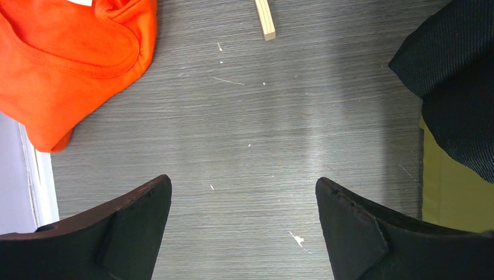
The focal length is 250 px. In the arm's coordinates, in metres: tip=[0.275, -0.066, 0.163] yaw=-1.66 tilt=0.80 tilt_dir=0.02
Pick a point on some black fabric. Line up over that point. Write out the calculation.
Black fabric: pixel (441, 63)
Where the gripper would land: (259, 147)
Error right in the picture ≈ 0.101 m
Error up in the picture ≈ 0.058 m
Picture right, in the arm's axes = (cos(yaw), sin(yaw)) = (cos(-1.66), sin(-1.66)) = (-0.089, -0.996)
Picture up, in the arm's axes = (-sin(yaw), cos(yaw)) = (0.996, -0.089)
Move = error right · picture right + error up · picture up = 0.101 · (-0.089, -0.996) + 0.058 · (0.996, -0.089) = (0.049, -0.106) m
Goal = tip + move = (0.275, -0.066) + (0.049, -0.106) = (0.324, -0.172) m
Length of the move = √(0.049² + (-0.106)²) = 0.117 m
Lined up to begin with (within 0.02 m)? 0.117 ≥ 0.02, so no
